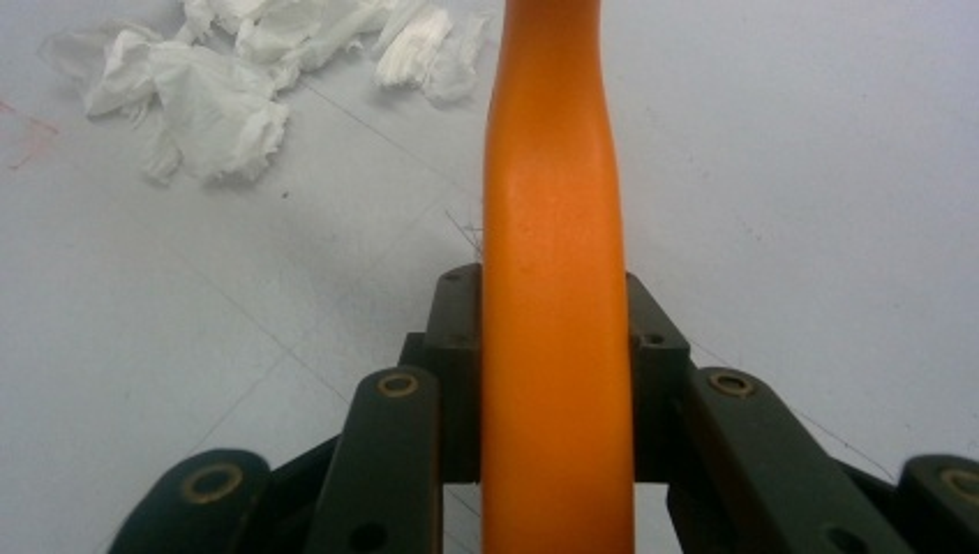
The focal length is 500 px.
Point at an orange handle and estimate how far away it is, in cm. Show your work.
Pixel: (555, 231)
Edge pixels: (483, 277), (624, 277)
Apparent span = 624 - 483 = 141 px
True span ≈ 2.2 cm
Depth = focal length · true span / apparent span = 500 · 2.2 / 141 = 7.8 cm
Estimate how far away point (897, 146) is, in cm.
22.4
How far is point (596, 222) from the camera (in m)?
0.079
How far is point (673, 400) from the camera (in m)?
0.077
